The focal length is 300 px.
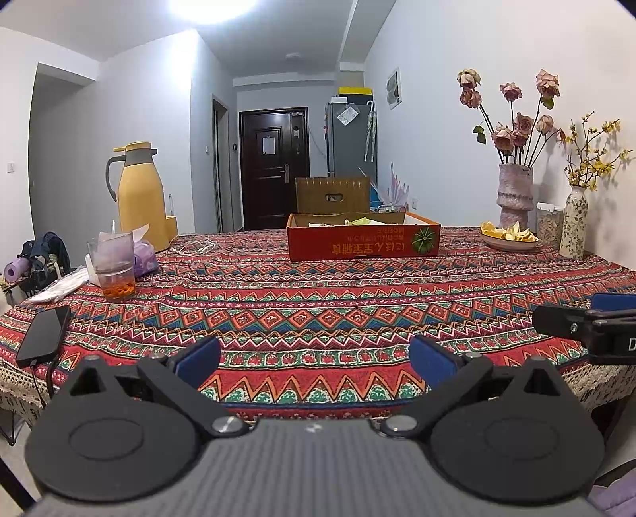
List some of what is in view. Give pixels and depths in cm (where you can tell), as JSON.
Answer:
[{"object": "shallow red cardboard box", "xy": [364, 241], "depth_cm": 59.7}, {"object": "black phone", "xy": [42, 336]}, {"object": "yellow thermos", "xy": [141, 197], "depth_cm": 67.2}, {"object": "red patterned cloth", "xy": [318, 302], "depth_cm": 40.7}, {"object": "purple tissue pack", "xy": [145, 257], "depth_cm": 53.4}, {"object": "glass", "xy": [115, 269]}]

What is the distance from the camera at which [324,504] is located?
3.7cm

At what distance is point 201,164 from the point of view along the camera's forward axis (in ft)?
10.015

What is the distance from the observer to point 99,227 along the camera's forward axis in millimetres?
2813

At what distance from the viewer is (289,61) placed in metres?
3.637

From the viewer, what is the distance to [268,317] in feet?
1.207

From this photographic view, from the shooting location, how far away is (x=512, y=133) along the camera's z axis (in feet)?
2.172

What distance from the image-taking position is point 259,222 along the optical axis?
16.726 ft

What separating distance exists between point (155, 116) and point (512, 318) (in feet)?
11.026

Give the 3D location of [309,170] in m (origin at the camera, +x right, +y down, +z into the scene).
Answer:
(-0.118, -1.606, 4.893)

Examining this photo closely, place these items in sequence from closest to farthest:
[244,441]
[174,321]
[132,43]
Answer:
[244,441]
[174,321]
[132,43]

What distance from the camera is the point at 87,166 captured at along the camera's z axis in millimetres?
2603

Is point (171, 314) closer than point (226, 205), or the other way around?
point (171, 314)

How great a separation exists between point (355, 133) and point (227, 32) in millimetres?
1987

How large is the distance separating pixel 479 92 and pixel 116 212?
3.486 m

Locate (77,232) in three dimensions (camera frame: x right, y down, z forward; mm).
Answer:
(-2969, -399, 2810)

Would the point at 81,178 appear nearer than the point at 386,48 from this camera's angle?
No

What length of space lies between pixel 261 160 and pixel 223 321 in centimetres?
489.5
